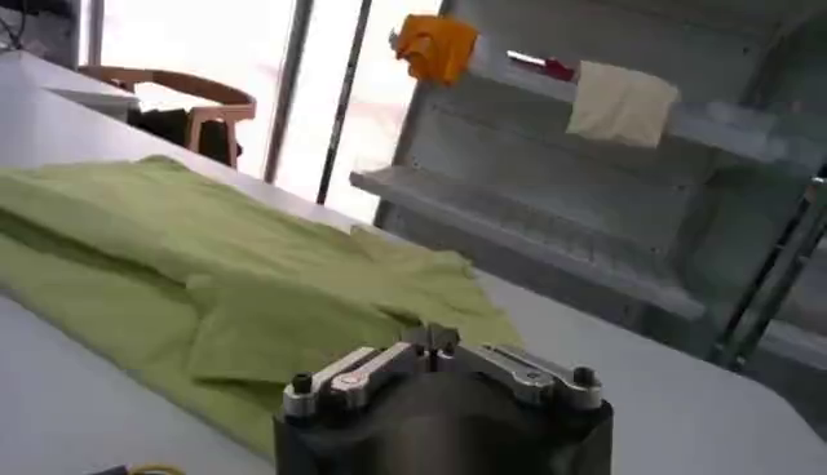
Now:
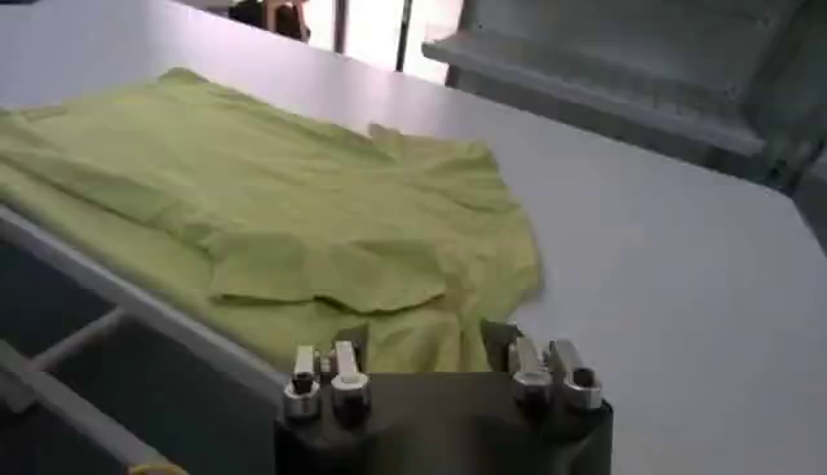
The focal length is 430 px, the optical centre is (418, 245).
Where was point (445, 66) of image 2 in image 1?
[376, 200]
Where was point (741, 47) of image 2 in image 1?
[662, 208]
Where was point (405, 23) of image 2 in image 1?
[331, 150]
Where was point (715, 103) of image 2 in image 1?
[645, 260]
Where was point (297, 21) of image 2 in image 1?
[226, 138]
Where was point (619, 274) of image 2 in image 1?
out of view
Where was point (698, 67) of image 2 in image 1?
[625, 223]
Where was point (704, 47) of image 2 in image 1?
[629, 205]
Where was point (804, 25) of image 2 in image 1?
[715, 196]
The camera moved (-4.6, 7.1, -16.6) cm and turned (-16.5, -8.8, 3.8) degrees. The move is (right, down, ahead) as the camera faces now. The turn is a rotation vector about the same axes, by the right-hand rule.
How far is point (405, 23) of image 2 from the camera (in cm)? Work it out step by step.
Match in image 1: (331, 150)
Lens distortion: small
Corrected for the turn = (331, 150) rotated by (16.5, 8.8, -3.8) degrees = (382, 15)
Parallax in x = 382 - 405 = -23 px
Pixels from centre = 382 - 418 = -36 px
Depth = (focal length × move right - pixels from centre × move ahead) / parallax = (430 × (-4.6) - (-36) × (-16.6)) / (-23) = (-1978 - 597.6) / (-23) = -2575.6 / (-23) = 112.0 cm
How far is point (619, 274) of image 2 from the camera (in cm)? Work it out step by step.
Match in image 1: out of view, so can't triangulate
Depth ≈ 37.1 cm
